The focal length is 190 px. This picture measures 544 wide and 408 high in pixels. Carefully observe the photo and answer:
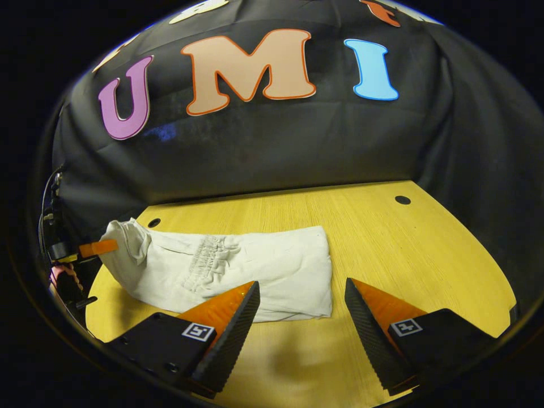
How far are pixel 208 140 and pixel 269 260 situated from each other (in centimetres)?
39.9

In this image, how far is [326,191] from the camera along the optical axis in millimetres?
598

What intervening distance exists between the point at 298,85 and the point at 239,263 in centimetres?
51.1

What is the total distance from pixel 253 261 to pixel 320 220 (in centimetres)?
22.7

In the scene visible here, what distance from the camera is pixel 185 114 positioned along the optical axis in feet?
1.34

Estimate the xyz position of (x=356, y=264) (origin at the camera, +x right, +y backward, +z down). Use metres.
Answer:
(0.165, -0.316, 0.139)

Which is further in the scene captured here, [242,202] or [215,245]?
[242,202]

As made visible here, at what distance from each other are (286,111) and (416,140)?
462mm

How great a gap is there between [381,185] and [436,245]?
341mm

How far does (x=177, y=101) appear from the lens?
376mm

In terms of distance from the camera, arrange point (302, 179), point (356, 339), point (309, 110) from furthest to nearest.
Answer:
point (302, 179), point (309, 110), point (356, 339)

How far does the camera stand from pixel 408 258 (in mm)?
294

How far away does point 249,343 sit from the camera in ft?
0.68

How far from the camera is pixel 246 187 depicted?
22.93 inches

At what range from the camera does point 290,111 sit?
43.1 centimetres

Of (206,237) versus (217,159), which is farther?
(217,159)

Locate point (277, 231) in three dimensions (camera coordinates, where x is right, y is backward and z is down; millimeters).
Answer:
(14, -464, 80)

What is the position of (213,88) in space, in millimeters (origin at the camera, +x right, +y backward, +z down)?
(-170, -377, -348)

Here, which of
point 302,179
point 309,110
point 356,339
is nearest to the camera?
point 356,339

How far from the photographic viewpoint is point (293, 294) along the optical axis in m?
0.27

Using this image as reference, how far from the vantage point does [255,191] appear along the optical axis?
0.62m

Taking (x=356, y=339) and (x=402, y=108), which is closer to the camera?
(x=356, y=339)

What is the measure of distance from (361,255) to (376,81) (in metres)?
0.56
